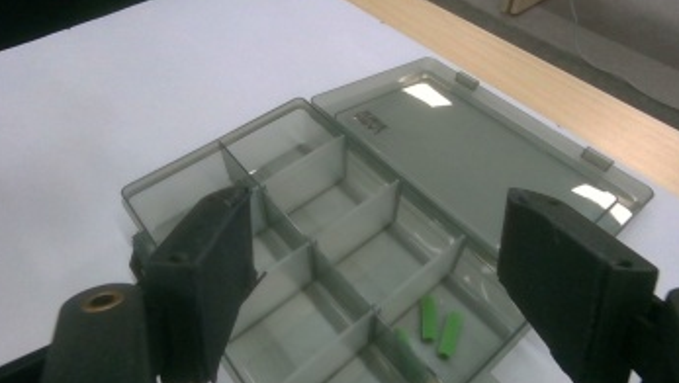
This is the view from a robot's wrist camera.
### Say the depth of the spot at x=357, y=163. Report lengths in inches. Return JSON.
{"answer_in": 11.1}

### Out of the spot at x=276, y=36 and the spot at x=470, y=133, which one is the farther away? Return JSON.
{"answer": "spot at x=276, y=36"}

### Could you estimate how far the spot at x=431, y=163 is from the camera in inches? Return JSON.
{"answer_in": 11.8}

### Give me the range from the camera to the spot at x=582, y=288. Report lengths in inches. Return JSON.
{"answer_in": 2.8}

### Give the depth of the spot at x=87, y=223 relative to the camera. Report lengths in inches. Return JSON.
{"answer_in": 10.9}

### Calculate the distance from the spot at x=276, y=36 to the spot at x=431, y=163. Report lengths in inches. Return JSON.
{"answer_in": 8.4}

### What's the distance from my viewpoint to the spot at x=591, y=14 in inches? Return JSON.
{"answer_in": 62.9}

